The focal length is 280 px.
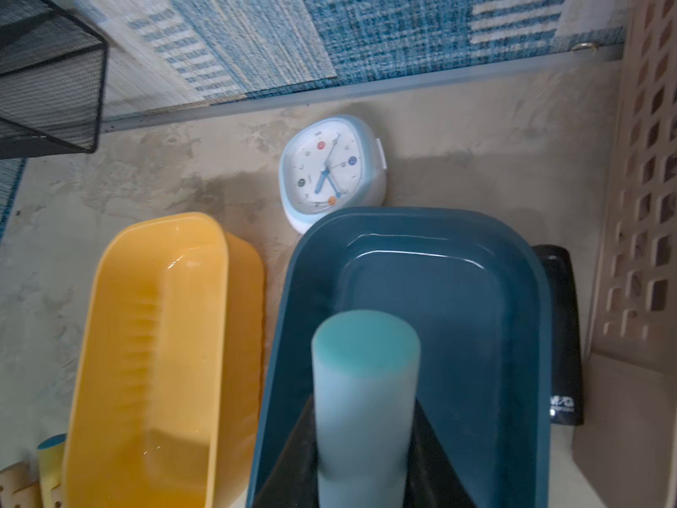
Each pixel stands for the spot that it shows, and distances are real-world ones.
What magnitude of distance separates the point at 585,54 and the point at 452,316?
0.794 feet

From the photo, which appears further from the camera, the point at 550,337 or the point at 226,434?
the point at 226,434

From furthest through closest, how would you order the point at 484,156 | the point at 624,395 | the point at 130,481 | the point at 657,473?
1. the point at 130,481
2. the point at 484,156
3. the point at 624,395
4. the point at 657,473

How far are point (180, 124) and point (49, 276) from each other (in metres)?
0.300

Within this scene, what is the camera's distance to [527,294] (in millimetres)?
163

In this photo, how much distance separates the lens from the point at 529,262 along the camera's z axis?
150 mm

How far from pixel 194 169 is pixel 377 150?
0.249 meters

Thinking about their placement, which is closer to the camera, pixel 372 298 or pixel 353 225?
pixel 353 225

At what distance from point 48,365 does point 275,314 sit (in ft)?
1.225

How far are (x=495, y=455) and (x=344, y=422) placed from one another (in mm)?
186

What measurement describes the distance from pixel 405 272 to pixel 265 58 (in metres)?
0.271

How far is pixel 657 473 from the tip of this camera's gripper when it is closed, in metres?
0.119

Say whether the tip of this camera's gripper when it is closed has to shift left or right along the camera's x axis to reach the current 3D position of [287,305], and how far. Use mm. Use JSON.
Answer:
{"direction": "left", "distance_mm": 44}

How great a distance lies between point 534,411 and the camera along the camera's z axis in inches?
5.55

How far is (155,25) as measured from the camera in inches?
12.28

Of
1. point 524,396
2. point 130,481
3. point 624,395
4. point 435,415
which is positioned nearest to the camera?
point 624,395

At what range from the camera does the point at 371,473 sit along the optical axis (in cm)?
6.9

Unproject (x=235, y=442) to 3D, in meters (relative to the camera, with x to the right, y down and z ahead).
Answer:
(-0.081, 0.141, 0.236)

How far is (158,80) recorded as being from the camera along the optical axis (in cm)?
38.8

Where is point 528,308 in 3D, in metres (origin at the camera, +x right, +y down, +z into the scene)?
(0.113, 0.030, 0.162)

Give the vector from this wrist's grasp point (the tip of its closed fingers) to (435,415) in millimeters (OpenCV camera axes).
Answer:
(65, 63, 115)

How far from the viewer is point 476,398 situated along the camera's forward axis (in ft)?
0.656

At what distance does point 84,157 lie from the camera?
0.483 meters

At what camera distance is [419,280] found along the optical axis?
0.761 feet

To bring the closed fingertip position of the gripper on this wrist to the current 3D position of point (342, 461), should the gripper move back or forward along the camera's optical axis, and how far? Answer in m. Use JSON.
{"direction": "back", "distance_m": 0.026}

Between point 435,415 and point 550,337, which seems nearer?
point 550,337

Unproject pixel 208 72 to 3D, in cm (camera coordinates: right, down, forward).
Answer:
(-15.7, -20.6, 36.0)
